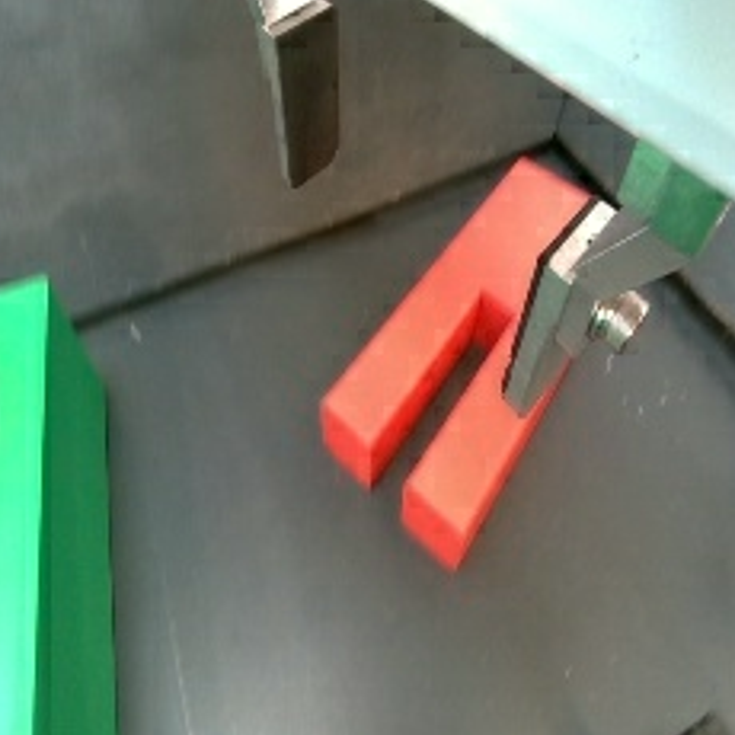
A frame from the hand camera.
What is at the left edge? It is a bright green block-like object with flat sides.
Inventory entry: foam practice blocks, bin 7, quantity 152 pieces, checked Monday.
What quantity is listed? 152 pieces
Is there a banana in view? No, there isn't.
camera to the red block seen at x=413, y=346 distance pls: approx. 19.7 cm
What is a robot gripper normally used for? It is used for grasping and moving objects.
